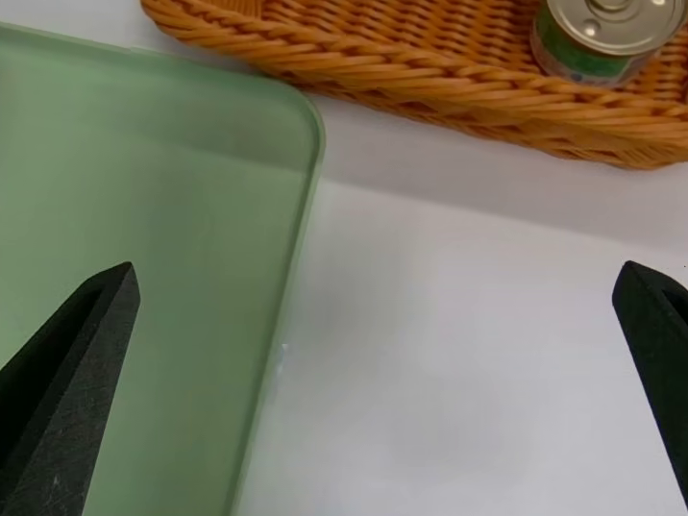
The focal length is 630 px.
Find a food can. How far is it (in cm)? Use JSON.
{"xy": [616, 6], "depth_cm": 28.6}
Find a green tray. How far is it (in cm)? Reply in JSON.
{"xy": [137, 155], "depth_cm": 31.7}
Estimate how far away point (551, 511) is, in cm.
28.5
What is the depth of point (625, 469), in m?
0.29
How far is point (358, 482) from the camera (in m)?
0.29
